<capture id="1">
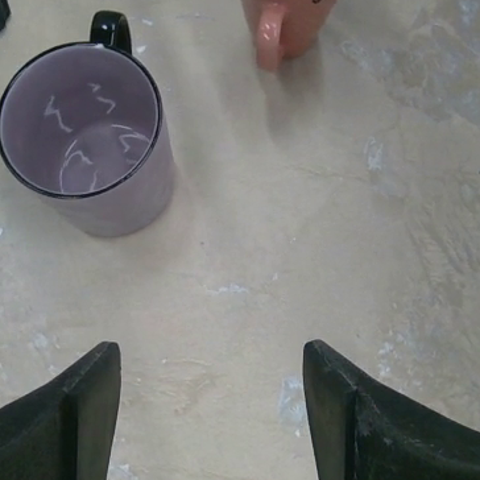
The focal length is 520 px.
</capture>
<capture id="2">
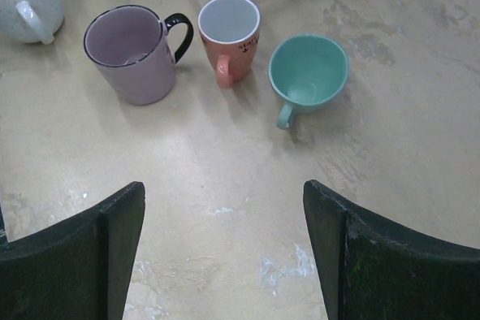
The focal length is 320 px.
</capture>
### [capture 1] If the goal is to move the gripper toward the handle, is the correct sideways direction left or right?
Left

